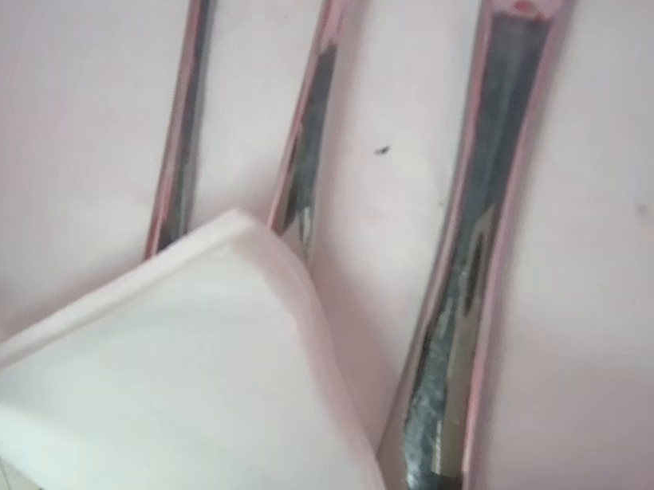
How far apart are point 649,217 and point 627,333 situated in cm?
1.5

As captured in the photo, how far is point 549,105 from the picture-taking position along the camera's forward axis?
0.08 metres

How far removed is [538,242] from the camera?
0.08 meters

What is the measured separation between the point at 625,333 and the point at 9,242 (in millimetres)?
122

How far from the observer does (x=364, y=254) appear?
0.299 feet

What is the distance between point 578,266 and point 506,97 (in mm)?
25

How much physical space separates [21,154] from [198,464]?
7.6cm

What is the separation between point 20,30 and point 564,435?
0.431 feet

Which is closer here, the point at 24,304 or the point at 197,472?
the point at 197,472

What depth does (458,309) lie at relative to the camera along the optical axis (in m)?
0.09

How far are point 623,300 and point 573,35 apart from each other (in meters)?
0.04

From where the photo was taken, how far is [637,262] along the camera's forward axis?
0.254ft

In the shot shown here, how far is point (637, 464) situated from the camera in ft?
0.25

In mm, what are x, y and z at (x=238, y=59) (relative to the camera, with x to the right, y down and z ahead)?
(-16, -30, 102)

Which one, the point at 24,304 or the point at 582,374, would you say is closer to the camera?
the point at 582,374

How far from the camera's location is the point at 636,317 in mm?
77

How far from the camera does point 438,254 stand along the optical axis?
0.09 m

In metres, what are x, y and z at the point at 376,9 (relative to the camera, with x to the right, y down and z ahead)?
(0.007, -0.035, 0.093)

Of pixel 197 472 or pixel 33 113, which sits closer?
pixel 197 472

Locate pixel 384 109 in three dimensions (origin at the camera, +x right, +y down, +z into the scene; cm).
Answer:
(0.9, -2.0, 9.2)

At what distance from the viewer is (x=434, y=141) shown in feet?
0.29
